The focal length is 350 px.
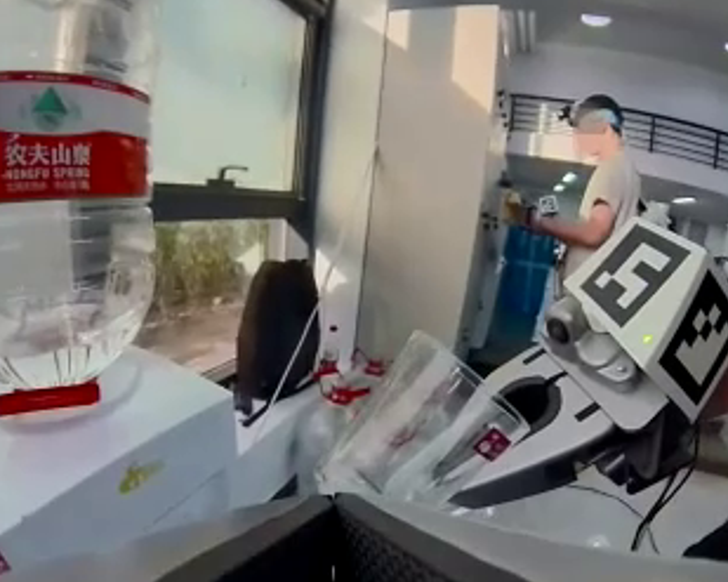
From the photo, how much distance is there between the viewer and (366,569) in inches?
3.14

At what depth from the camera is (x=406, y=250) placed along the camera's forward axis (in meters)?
1.388

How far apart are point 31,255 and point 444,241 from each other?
4.092ft

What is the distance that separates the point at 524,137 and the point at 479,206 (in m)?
5.756

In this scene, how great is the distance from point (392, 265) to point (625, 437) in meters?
1.255

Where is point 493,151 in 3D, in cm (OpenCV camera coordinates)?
(50.5, -54.0, 131.2)

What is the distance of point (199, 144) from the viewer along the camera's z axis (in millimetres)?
1003

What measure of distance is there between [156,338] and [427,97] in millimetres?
1331

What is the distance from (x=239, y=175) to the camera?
1190mm

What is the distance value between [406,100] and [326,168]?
0.430m

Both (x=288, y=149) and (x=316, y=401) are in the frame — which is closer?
(x=316, y=401)

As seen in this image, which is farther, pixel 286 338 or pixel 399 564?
pixel 286 338

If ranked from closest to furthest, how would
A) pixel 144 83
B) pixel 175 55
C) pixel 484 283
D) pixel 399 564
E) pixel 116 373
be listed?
pixel 399 564
pixel 144 83
pixel 116 373
pixel 175 55
pixel 484 283

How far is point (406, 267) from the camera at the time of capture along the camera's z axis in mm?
1396

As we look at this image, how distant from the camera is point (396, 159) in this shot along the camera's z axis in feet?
4.415

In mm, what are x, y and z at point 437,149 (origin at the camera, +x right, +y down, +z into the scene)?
(275, -526, 1277)

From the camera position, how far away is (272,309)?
1.162m

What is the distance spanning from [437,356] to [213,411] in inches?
12.63

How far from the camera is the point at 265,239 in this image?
1.559 meters

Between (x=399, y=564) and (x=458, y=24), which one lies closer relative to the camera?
(x=399, y=564)

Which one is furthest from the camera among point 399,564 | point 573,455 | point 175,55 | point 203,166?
point 203,166

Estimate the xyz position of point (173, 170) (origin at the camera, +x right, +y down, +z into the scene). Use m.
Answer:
(-0.555, -0.363, 0.937)

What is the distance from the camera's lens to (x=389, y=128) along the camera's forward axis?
1.339 meters
